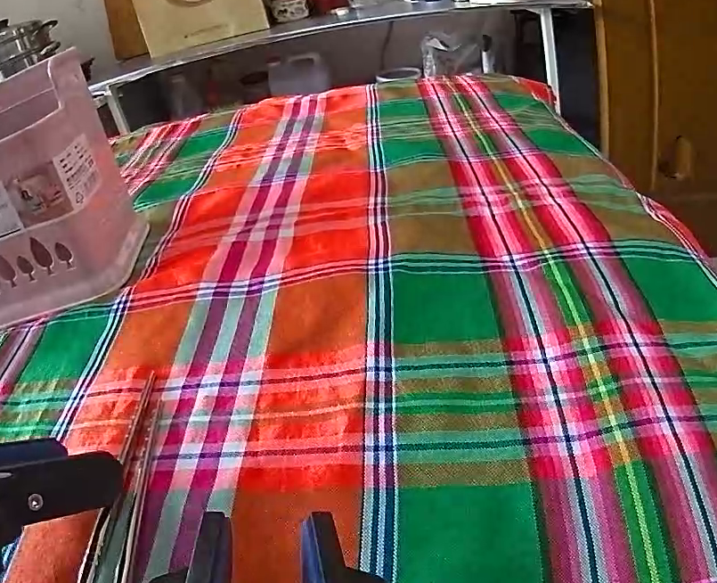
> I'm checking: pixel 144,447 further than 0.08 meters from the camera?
yes
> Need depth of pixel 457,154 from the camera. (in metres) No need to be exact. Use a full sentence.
In this image, the depth of pixel 457,154 is roughly 0.37 meters.
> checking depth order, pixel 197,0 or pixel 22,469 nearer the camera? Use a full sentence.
Checking pixel 197,0 against pixel 22,469, the one with less depth is pixel 22,469.
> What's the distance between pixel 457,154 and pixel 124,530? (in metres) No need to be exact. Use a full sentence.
The distance of pixel 457,154 from pixel 124,530 is about 0.31 meters.
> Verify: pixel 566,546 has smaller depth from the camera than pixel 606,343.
yes
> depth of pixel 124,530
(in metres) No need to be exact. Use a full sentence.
The camera's distance to pixel 124,530 comes out to 0.16 meters.
